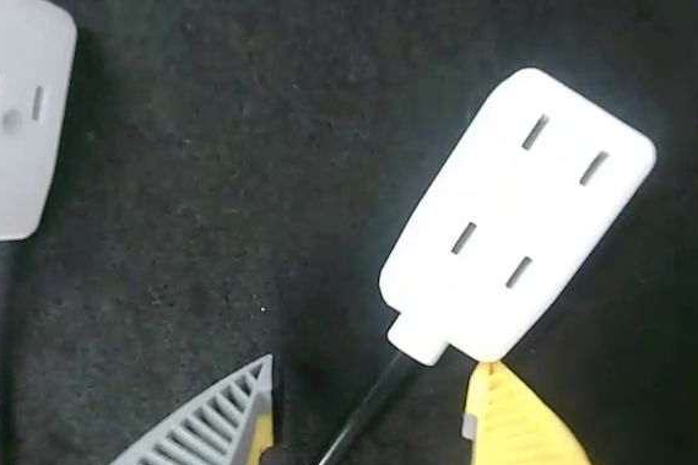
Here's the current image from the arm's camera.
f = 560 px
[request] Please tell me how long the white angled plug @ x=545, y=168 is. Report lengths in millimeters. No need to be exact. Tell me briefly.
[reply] It's about 57mm long.
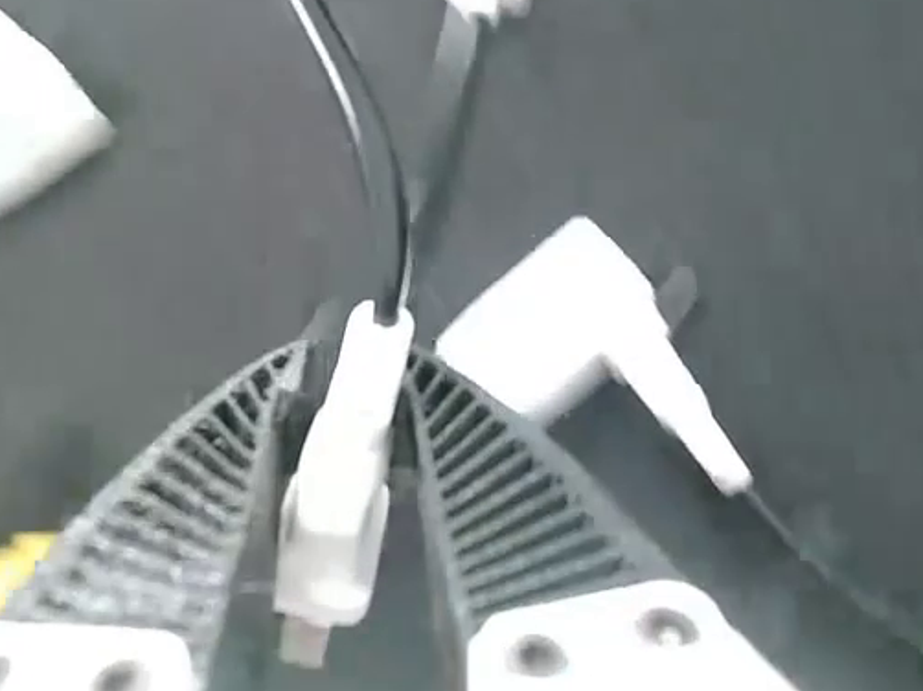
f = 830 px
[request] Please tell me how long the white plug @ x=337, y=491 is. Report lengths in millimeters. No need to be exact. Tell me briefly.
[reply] It's about 49mm long.
